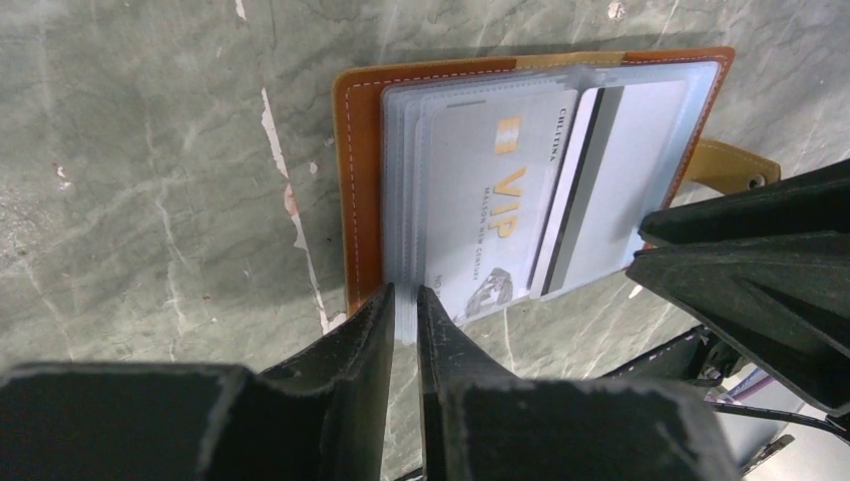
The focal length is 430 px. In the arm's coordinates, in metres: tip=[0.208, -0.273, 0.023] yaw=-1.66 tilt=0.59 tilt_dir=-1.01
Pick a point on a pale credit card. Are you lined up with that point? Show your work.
Pale credit card: pixel (497, 140)
Where the gripper would land: (389, 272)
Offset right in the image ≈ 0.029 m
Offset up in the image ≈ 0.052 m
Image right, in the arm's axes = (cos(yaw), sin(yaw)) = (cos(-1.66), sin(-1.66)) = (-0.089, -0.996)
Image up, in the arm's axes = (-sin(yaw), cos(yaw)) = (0.996, -0.089)
Move = offset right × image right + offset up × image up = 0.029 × (-0.089, -0.996) + 0.052 × (0.996, -0.089) = (0.049, -0.034) m
Target = tip + move = (0.208, -0.273) + (0.049, -0.034) = (0.257, -0.307) m
Length of the move = √(0.049² + (-0.034)²) = 0.060 m
Lined up (within 0.02 m)? 0.060 ≥ 0.02, so no
